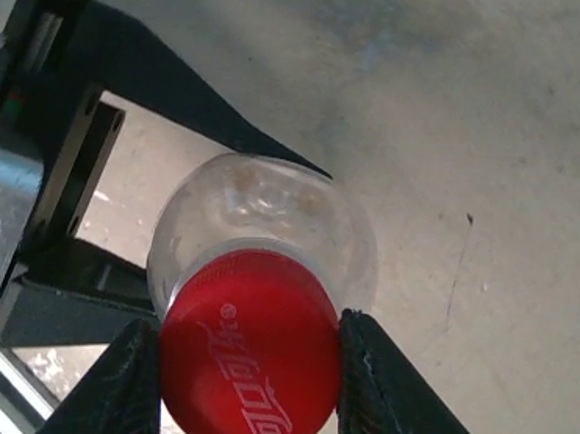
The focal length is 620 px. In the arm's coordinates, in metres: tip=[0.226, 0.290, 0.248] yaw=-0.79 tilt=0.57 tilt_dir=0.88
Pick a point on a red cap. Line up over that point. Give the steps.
Red cap: pixel (247, 355)
Spot straight below the gripper: (252, 348)
Offset right in the picture: about 0.000 m
Offset up in the picture: about 0.003 m
Picture right, in the arm's axes = (cos(yaw), sin(yaw)) = (cos(-0.79), sin(-0.79)) = (0.704, -0.710)
Picture up, in the arm's axes = (-sin(yaw), cos(yaw)) = (0.710, 0.704)
Move = offset right * picture right + offset up * picture up = 0.000 * (0.704, -0.710) + 0.003 * (0.710, 0.704) = (0.002, 0.002) m
Goal = tip + move = (0.226, 0.290) + (0.002, 0.002) = (0.228, 0.292) m
Length of the move = sqrt(0.002^2 + 0.002^2) = 0.003 m
Lined up before the move (within 0.02 m)? 0.003 < 0.02, so yes
